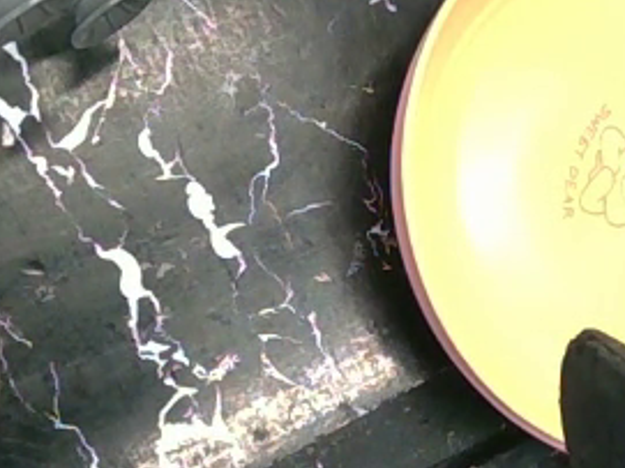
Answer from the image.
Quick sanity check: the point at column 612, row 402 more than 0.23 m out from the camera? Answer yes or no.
no
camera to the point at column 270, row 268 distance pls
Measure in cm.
34.2 cm
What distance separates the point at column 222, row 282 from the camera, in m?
0.337 m
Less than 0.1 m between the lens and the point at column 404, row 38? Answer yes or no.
no
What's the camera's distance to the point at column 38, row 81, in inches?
12.8 in
